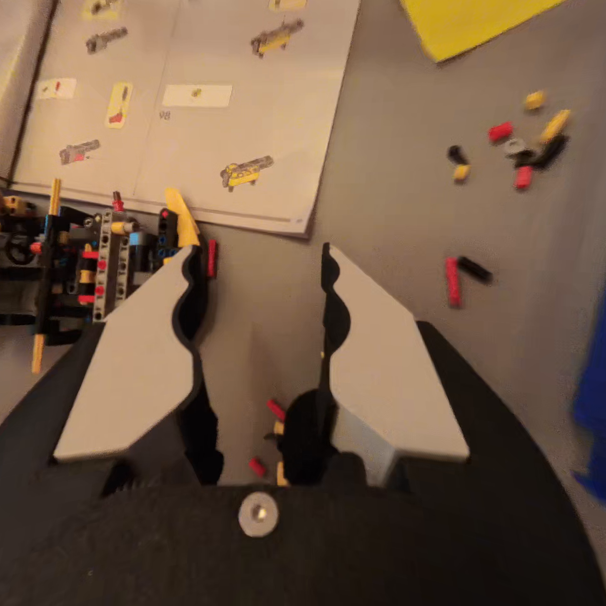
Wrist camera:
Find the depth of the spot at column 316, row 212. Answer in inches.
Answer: 7.8 inches.
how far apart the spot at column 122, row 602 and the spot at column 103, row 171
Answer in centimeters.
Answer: I'd say 26.1 centimeters.
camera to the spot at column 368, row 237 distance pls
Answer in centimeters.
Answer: Approximately 19.1 centimeters.
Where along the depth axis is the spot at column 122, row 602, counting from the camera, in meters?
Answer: That's 0.042 meters.
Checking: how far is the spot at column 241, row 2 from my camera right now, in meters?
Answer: The spot at column 241, row 2 sits about 0.213 meters away.
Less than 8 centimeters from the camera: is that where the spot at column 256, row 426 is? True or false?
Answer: False
